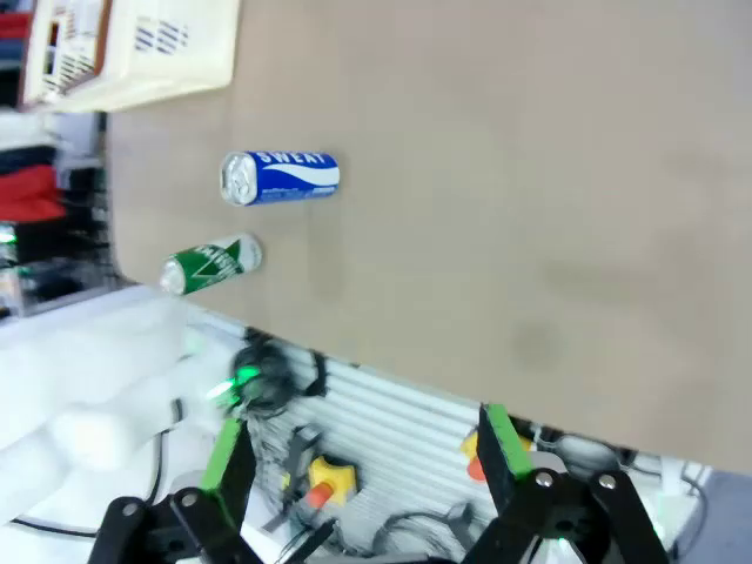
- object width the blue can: 0.050 m
